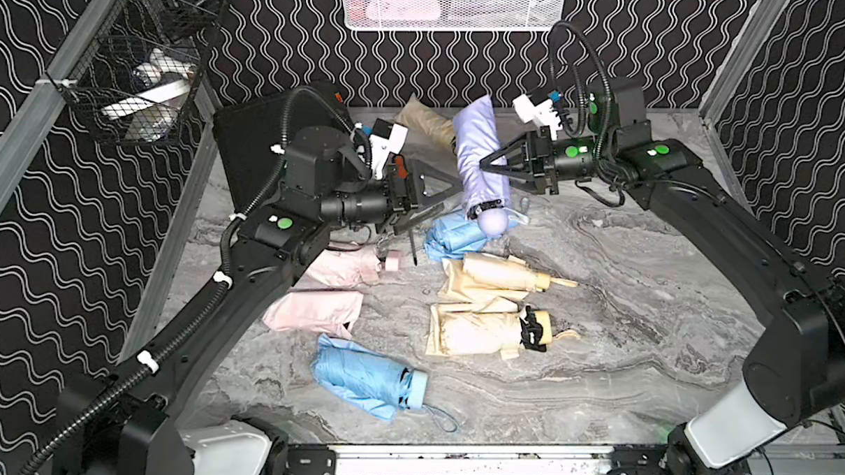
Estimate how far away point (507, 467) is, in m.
0.774
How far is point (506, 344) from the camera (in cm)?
85.4
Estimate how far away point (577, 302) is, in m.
0.937
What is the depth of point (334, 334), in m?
0.873
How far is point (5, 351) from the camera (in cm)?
66.3
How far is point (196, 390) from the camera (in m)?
0.456
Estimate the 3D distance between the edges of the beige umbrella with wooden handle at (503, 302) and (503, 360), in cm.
9.3
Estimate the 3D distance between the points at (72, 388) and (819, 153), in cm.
110.0
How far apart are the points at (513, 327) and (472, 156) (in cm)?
31.4
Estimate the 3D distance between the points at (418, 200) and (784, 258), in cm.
37.8
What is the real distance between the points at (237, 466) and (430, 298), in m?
0.419
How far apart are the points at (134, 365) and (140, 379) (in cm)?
1.5
